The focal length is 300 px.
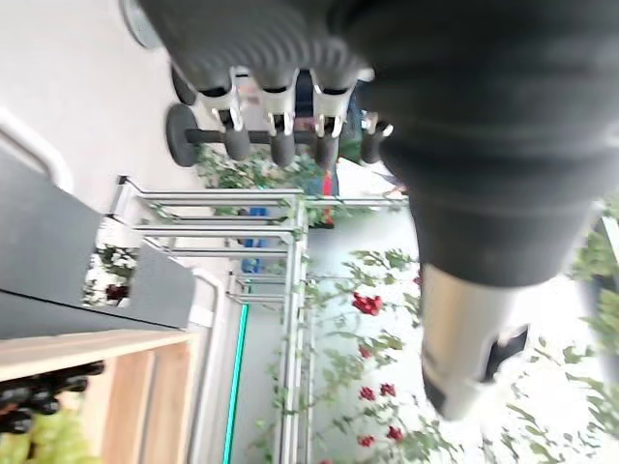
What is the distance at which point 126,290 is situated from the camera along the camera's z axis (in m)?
0.483

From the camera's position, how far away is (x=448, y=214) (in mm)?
63

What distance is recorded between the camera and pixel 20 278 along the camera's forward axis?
32.3 centimetres

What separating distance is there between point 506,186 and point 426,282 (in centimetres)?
3.2

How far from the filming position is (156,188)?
1.183 metres

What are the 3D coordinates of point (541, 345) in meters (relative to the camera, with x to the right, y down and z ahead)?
(0.607, 0.258, 0.819)

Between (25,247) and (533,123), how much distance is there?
452 mm

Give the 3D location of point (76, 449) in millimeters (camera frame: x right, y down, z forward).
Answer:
(-243, 202, 305)

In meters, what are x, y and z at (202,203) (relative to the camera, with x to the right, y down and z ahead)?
(-0.413, -0.169, 1.097)

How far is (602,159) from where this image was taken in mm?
51

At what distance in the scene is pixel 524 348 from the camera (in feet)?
0.249

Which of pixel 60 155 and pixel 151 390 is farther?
pixel 60 155

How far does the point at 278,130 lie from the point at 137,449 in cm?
46.5

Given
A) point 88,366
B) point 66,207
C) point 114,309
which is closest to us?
point 88,366

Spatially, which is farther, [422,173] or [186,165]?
[186,165]

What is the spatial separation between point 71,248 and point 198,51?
0.423 meters

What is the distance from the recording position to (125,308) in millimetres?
481

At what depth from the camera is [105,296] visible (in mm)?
443

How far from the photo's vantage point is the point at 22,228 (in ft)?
1.076

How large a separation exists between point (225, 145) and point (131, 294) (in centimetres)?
43.0

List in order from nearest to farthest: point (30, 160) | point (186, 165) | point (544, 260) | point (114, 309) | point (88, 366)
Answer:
point (544, 260)
point (88, 366)
point (114, 309)
point (30, 160)
point (186, 165)

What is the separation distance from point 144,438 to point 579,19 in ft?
1.807
